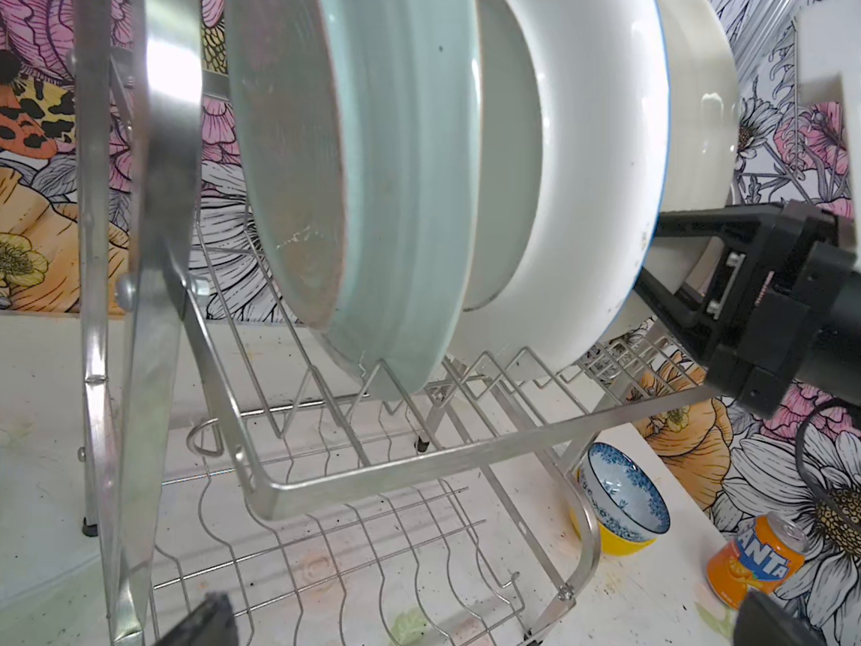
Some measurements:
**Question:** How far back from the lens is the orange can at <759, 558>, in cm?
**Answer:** 58.4

